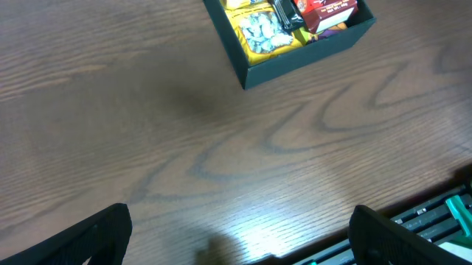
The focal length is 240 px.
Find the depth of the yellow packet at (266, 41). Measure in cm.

36.6 centimeters

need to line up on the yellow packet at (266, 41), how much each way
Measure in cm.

Right: 4.4 centimeters / up: 3.7 centimeters

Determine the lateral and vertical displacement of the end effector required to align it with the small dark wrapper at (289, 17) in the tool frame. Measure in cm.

Right: 7.7 centimeters / up: 7.1 centimeters

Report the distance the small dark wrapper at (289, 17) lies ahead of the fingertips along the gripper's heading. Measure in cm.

32.8 centimeters

